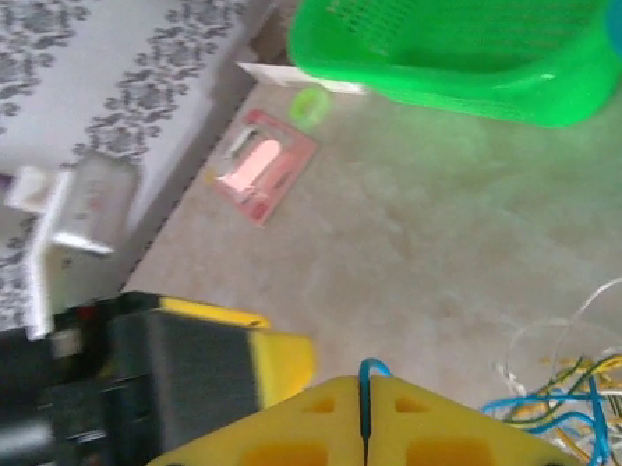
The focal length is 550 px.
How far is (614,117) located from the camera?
0.327 meters

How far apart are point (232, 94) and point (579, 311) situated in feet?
1.684

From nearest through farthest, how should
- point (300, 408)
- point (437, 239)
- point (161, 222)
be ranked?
1. point (300, 408)
2. point (437, 239)
3. point (161, 222)

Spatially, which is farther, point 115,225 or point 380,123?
point 380,123

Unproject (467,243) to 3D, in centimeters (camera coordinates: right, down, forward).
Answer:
(10.5, 0.7, 36.0)

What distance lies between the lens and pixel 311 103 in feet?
1.729

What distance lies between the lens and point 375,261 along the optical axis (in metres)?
0.405

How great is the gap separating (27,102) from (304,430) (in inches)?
23.17

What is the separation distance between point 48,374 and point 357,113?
0.348 metres

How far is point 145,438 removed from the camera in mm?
190

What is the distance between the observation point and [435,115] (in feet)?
1.403

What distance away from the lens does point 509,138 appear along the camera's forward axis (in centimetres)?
37.2

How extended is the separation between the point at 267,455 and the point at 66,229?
176 millimetres

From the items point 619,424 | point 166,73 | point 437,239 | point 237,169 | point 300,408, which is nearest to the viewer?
point 300,408

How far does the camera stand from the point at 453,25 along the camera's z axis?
0.447 m

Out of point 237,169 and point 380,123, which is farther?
point 237,169

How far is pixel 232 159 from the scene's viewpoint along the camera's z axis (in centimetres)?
53.7

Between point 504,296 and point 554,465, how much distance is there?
0.280 m

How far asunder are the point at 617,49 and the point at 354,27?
0.263 m

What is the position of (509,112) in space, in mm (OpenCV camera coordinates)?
(128, -78, 340)

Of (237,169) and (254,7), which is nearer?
(237,169)

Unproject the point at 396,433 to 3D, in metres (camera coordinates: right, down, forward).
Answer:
(0.011, 0.026, 0.072)

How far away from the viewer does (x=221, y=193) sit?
577mm
